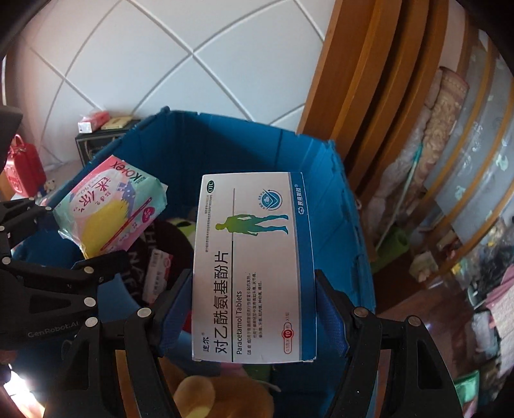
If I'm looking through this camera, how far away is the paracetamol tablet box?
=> About 110 mm
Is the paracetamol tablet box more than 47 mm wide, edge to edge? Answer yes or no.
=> Yes
